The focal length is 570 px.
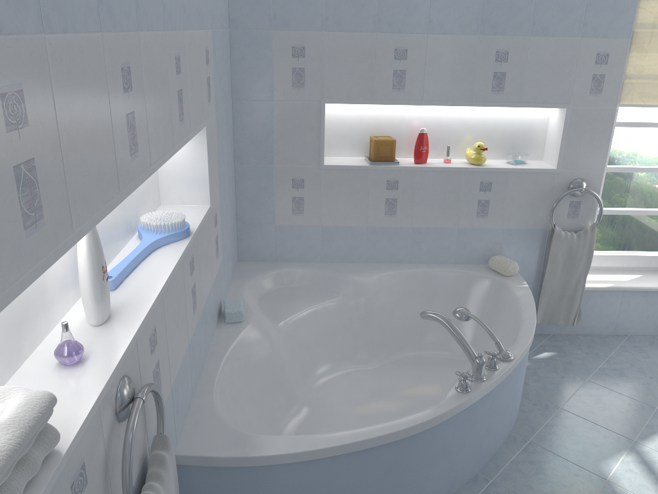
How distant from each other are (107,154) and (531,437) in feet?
7.22

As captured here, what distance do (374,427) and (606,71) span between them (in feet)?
7.13

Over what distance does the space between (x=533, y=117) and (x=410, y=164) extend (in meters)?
0.74

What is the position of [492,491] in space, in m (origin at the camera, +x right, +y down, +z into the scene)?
(0.64, 0.96, 2.24)

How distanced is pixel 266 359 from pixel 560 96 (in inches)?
77.7

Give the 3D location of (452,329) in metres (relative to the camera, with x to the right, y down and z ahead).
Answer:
(0.48, 0.32, 2.19)

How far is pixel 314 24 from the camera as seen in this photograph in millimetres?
2766

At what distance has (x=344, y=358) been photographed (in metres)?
2.99

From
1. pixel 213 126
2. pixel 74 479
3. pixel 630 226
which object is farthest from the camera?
pixel 630 226

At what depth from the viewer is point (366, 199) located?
3086 mm

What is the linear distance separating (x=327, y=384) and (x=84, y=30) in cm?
216

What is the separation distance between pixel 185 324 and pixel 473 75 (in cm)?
191

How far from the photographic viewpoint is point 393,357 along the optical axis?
121 inches

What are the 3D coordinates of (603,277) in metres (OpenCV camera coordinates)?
(1.63, 0.18, 3.39)

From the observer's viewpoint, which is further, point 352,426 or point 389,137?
point 389,137

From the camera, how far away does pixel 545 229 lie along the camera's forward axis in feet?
10.4

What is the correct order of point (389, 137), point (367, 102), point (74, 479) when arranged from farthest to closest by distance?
point (389, 137)
point (367, 102)
point (74, 479)

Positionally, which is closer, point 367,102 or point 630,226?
point 367,102

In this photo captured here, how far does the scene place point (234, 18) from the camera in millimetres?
2748

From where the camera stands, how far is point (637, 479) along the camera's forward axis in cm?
232

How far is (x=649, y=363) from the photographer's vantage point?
3.14m

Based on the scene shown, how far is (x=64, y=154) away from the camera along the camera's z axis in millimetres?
953
